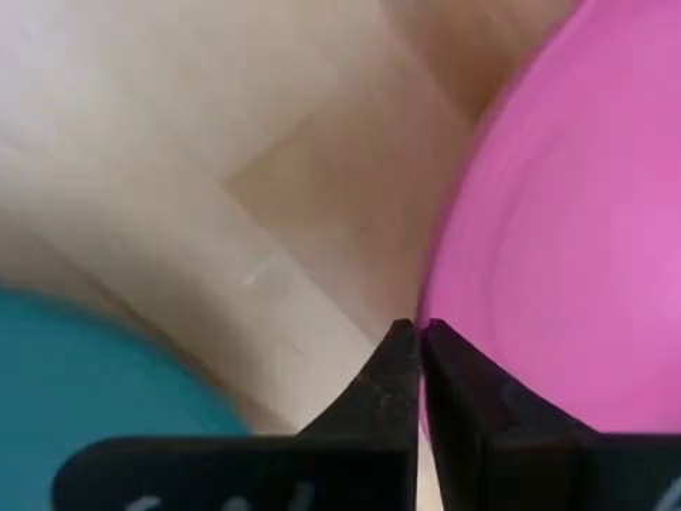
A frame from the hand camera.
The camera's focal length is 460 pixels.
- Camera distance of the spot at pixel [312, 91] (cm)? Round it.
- 14 cm.
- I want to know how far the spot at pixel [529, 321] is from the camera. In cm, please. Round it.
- 14 cm.
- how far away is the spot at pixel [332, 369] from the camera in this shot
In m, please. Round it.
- 0.18 m.
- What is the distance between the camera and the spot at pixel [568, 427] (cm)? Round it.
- 6 cm.
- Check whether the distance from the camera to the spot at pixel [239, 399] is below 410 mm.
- Yes.
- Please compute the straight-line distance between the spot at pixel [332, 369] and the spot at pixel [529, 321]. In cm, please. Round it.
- 8 cm.
